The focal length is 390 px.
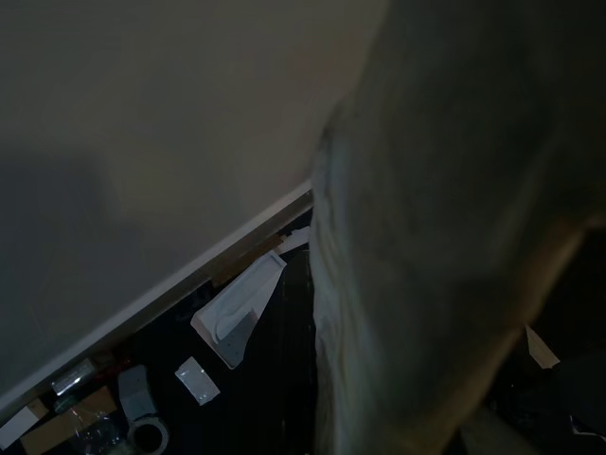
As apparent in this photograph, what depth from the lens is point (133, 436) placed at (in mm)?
552

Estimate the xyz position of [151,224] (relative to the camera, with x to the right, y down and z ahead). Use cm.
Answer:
(-16.4, -0.1, 39.4)

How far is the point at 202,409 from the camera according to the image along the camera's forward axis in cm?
58.3

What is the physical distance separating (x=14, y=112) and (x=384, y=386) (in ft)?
0.818

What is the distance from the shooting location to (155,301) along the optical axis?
56.0 centimetres

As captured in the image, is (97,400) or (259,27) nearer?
(259,27)

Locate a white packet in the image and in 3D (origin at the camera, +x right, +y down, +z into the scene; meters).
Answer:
(237,307), at (-0.119, 0.133, 0.619)

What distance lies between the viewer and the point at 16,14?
0.179 m

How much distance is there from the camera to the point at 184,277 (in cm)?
56.4

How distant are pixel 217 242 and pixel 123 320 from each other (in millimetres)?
171

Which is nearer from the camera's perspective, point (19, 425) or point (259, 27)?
point (259, 27)

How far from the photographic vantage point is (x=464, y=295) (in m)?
0.094

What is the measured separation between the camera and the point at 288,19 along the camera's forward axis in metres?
0.287

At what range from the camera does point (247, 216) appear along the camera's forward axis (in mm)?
569

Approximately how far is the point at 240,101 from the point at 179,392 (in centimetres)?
47.0

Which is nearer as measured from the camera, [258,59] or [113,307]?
[258,59]

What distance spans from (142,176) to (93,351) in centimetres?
35.6

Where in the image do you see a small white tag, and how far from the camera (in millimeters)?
(197, 380), 595 millimeters

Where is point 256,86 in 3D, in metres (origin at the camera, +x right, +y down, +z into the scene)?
(-0.047, -0.119, 0.327)
